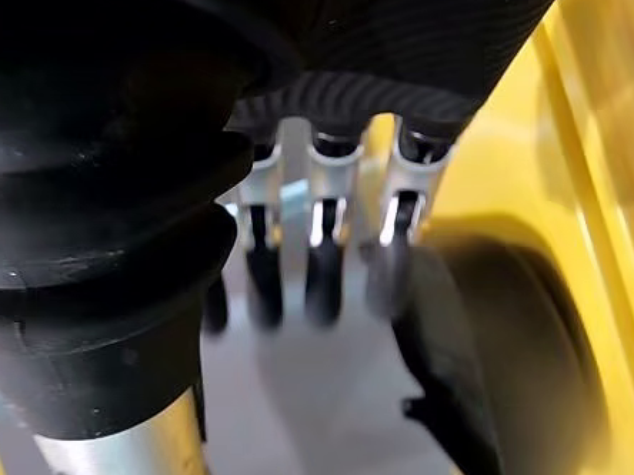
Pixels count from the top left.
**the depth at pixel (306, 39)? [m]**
About 0.07 metres

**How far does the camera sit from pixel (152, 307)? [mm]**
About 64 millimetres

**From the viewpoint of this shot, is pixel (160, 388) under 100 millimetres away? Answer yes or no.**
Yes

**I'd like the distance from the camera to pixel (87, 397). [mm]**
About 69 millimetres

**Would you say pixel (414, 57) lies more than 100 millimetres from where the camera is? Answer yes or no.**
No

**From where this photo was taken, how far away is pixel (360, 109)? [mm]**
About 97 millimetres

